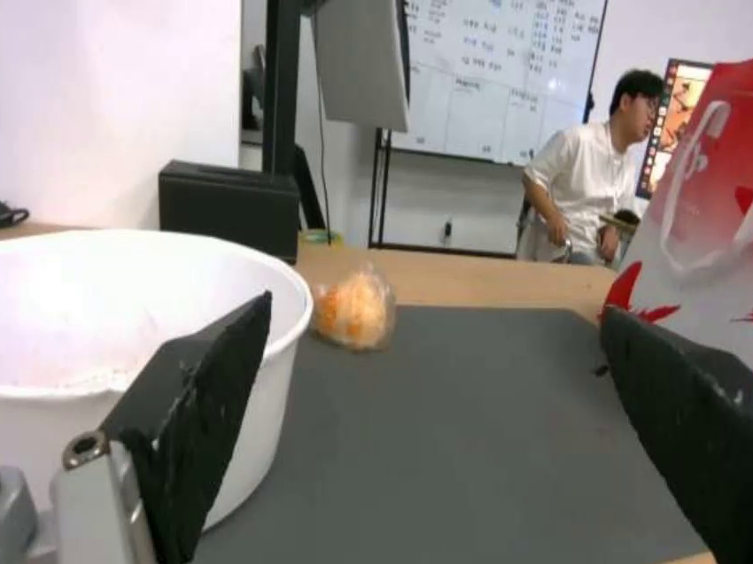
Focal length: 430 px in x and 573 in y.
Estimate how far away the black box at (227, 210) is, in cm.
61.7
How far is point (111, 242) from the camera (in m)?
0.37
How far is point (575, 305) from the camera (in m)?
0.78
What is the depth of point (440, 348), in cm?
53.4
